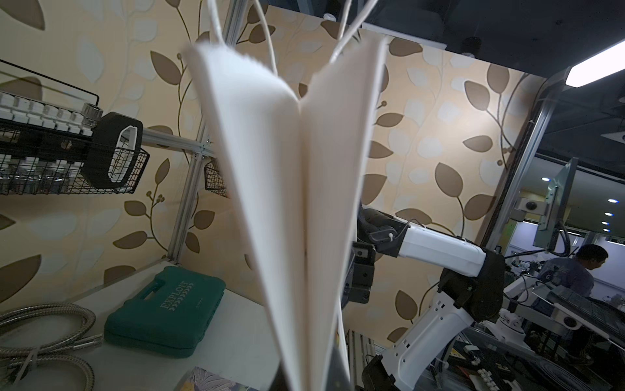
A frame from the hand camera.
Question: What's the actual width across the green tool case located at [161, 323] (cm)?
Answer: ~19.2 centimeters

